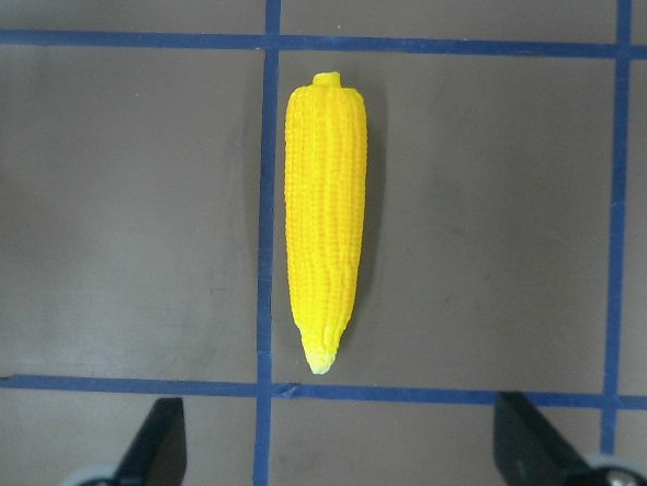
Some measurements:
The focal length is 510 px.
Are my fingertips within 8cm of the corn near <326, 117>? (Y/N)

N

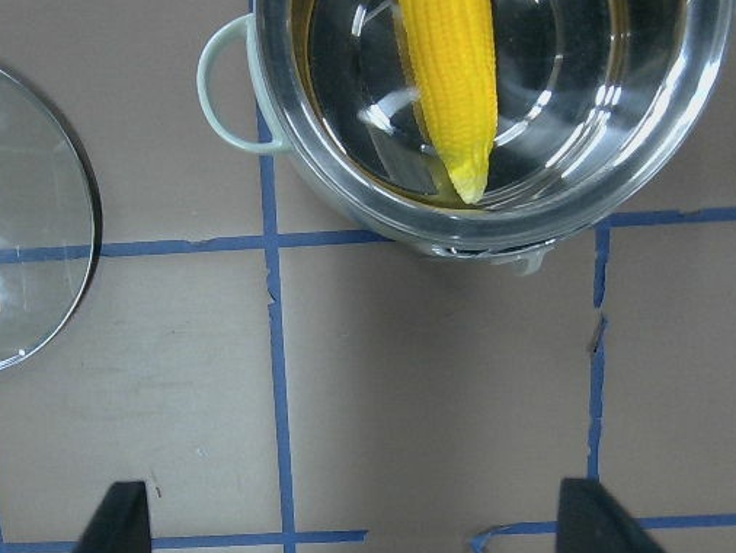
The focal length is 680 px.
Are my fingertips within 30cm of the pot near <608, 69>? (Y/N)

N

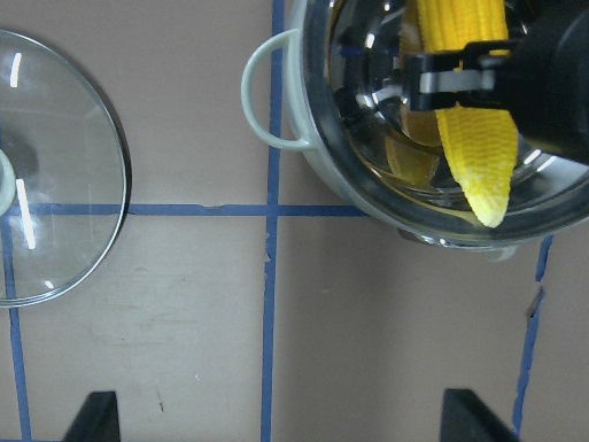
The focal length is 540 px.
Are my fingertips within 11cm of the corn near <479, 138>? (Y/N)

N

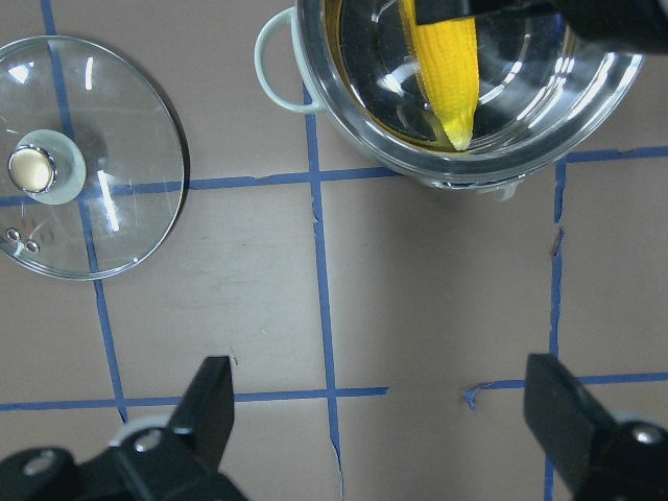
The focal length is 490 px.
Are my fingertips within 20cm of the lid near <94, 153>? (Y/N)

N

